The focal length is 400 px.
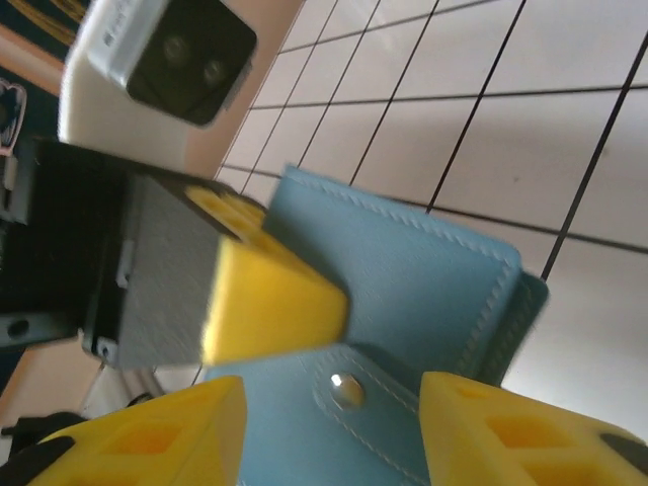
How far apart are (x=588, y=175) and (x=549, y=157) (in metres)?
0.029

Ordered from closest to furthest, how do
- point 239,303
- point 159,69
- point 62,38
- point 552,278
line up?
point 239,303 → point 159,69 → point 552,278 → point 62,38

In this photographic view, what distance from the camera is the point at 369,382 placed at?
0.110 meters

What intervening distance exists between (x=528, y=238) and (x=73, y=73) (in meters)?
0.250

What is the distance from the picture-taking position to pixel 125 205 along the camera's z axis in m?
0.126

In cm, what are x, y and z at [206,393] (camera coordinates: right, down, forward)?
(-2.4, 2.9, 8.0)

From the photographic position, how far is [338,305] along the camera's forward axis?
113 millimetres

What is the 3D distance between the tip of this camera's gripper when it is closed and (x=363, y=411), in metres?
0.023

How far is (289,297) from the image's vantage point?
108 millimetres

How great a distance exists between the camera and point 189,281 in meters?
0.108

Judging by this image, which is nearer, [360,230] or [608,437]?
[608,437]

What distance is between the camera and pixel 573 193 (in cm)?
24.3

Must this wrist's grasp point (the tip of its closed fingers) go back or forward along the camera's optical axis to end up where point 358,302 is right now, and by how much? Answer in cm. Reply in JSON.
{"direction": "forward", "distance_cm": 1.9}

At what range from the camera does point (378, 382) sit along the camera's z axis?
10.8 centimetres

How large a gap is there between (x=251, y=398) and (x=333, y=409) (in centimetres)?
3.1

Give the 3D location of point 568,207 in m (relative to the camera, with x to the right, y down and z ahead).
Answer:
(0.149, -0.025, 0.242)

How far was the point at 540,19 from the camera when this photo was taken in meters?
0.308

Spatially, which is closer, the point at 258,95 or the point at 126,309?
the point at 126,309

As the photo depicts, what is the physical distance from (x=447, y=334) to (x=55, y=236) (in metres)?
0.114

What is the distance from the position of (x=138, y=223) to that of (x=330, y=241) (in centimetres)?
5.8

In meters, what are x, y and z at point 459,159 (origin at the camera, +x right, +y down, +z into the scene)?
(0.106, -0.069, 0.312)

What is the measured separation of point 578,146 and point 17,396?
0.772 meters

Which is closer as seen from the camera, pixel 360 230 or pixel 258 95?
pixel 360 230

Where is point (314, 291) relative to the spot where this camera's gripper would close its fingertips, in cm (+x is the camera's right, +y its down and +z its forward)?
(-0.5, -2.2, 1.7)

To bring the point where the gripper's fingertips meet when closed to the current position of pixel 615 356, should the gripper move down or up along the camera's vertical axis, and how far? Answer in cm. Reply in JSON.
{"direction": "down", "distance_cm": 2.1}

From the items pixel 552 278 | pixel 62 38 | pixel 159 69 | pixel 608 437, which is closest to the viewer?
pixel 608 437

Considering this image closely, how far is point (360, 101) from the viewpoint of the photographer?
430 millimetres
